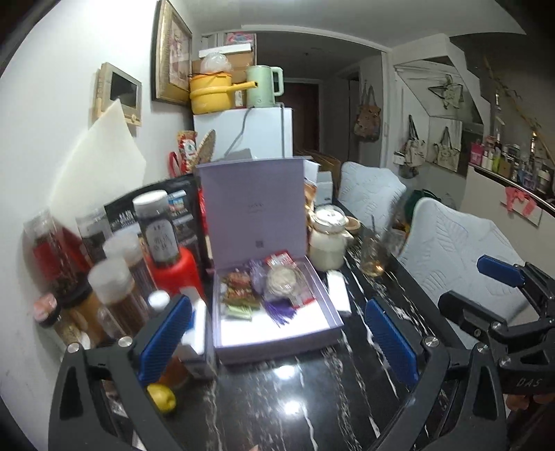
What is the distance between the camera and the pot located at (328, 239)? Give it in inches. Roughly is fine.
19 in from the camera.

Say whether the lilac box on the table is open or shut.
The box is open, with its lid standing up.

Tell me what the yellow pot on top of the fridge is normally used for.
It is normally used for cooking or heating food and liquids.

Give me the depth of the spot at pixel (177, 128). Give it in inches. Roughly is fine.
I'd estimate 35 in.

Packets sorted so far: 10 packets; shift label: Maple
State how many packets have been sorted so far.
10 packets

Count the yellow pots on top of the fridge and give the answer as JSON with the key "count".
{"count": 1}

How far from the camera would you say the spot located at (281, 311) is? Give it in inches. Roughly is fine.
Close to 17 in.

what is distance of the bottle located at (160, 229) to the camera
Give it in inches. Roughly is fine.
Estimated at 11 in.

